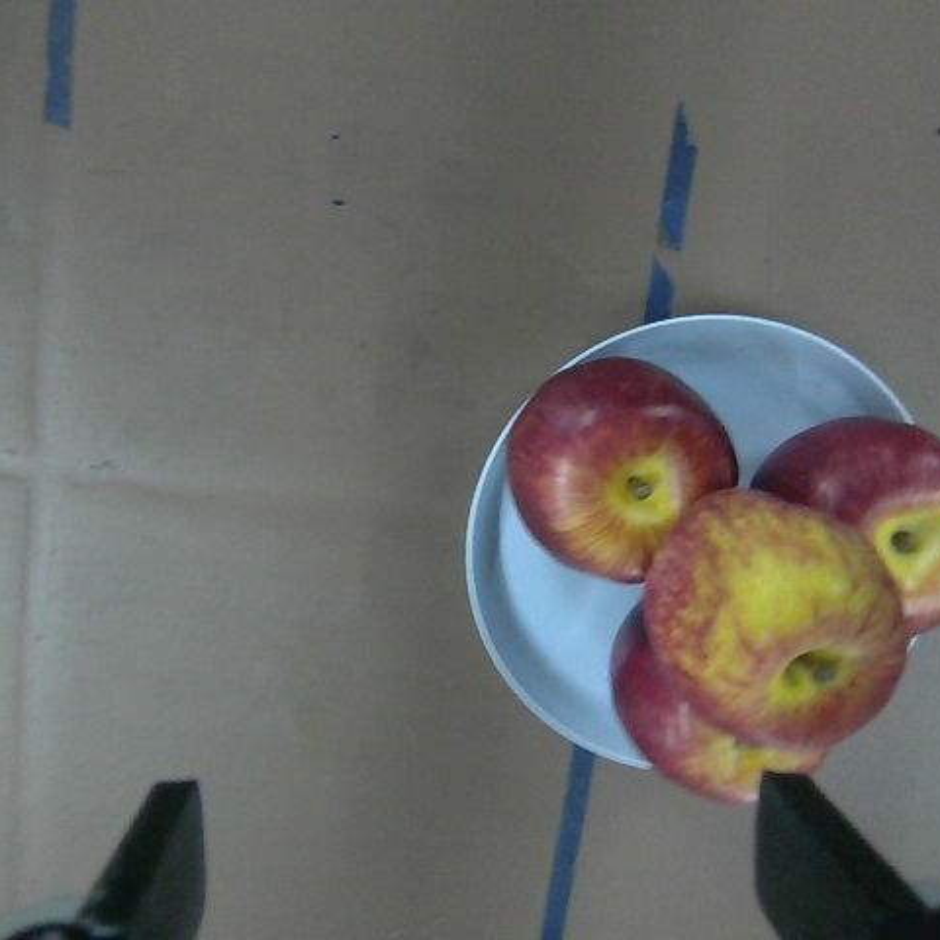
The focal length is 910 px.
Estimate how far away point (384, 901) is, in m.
0.399
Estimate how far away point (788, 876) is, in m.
0.133
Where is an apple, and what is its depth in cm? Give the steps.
Location: (619, 445)
Opposite edges: (537, 539), (685, 385)
Span in the image = sqrt((685 - 537)^2 + (539 - 385)^2) = 214 px
True span: about 7.0 cm
Depth = focal length * true span / span in the image = 910 * 7.0 / 214 = 29.8 cm
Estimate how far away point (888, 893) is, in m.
0.111
